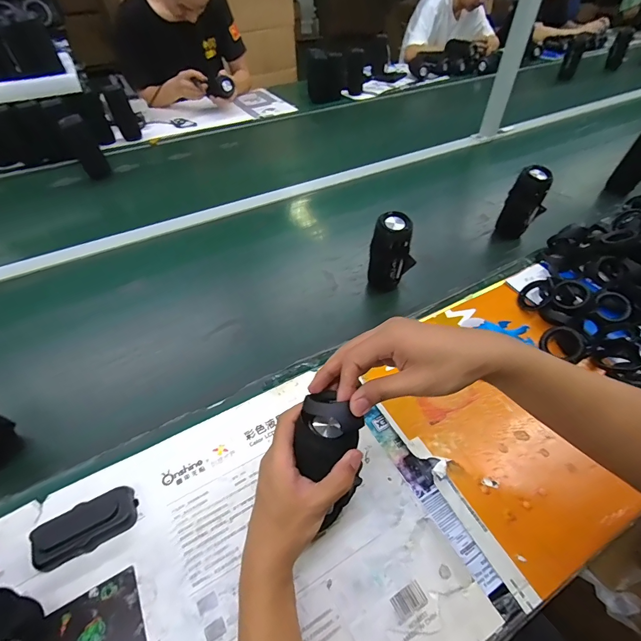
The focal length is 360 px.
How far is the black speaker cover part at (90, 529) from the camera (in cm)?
41.7
